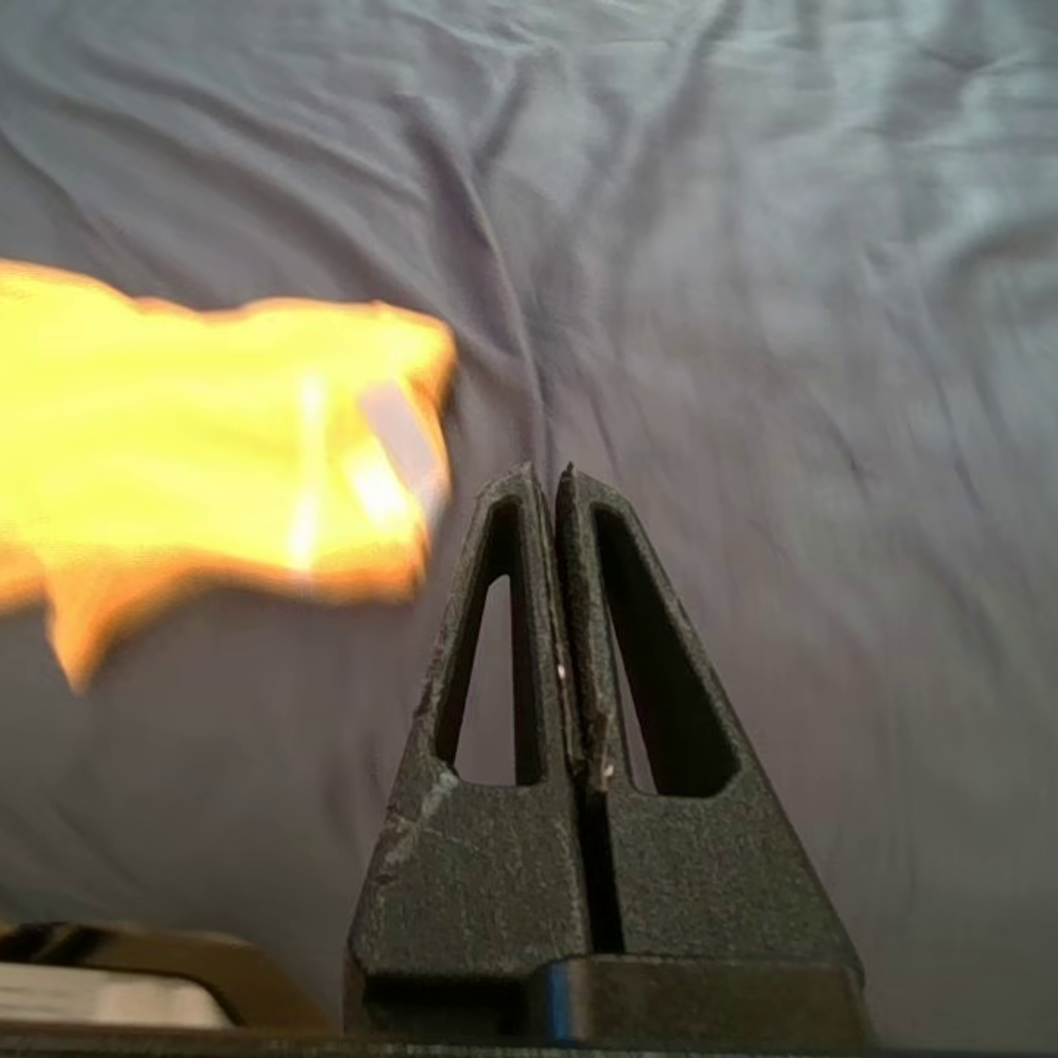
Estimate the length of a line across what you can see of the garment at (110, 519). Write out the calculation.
Actual size ≈ 19.9 cm
Edges: (93, 677), (135, 298)
Apparent size = √((135 - 93)² + (677 - 298)²) = 381 px
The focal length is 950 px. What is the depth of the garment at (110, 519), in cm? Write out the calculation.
Depth = focal length · actual size / apparent size = 950 · 19.9 / 381 = 49.6 cm
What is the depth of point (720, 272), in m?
0.57
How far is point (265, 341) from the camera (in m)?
0.48
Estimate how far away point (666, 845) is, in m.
0.08
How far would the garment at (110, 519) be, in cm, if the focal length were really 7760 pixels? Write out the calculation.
Depth = focal length · actual size / apparent size = 7760 · 19.9 / 381 = 405.3 cm
